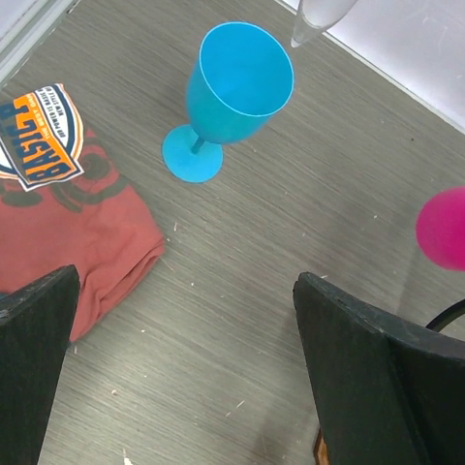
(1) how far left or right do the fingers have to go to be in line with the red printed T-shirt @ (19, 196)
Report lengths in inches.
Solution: left by 6.2 inches
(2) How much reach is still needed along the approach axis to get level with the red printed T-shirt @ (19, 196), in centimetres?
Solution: 16.7 centimetres
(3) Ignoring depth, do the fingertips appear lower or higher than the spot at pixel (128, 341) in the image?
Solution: higher
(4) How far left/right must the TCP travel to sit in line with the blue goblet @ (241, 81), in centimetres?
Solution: right by 5.0 centimetres
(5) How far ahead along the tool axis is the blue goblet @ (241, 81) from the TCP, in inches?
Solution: 10.3 inches
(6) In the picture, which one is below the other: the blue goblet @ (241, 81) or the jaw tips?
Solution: the jaw tips
